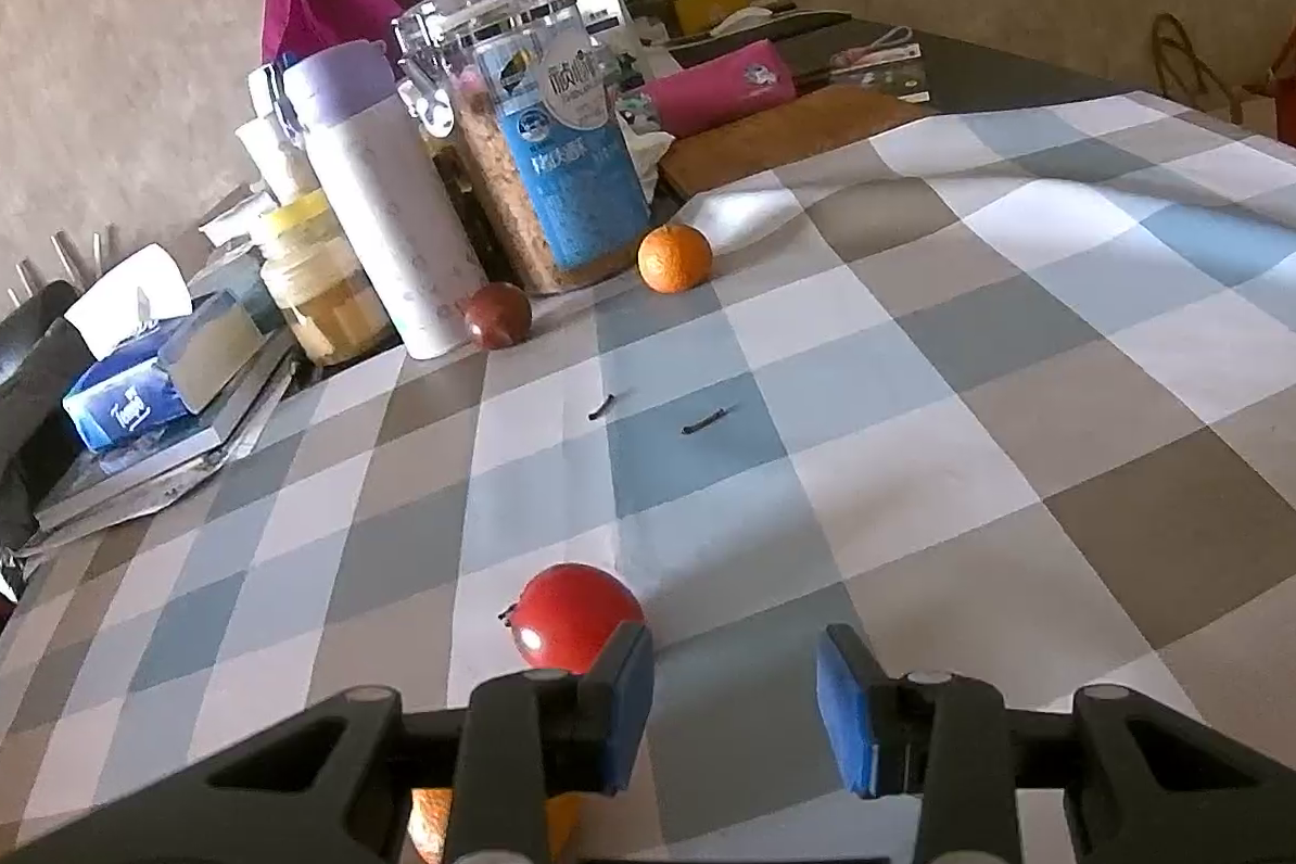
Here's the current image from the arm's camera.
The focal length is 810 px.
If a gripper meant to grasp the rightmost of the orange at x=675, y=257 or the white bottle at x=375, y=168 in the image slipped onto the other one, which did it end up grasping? The white bottle.
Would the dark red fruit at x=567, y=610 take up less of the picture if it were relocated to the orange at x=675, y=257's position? Yes.
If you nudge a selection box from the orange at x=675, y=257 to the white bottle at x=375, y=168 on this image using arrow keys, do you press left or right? Left.
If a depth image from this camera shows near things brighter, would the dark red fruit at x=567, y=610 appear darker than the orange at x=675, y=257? No.
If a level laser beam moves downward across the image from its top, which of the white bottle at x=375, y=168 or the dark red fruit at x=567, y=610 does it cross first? The white bottle.
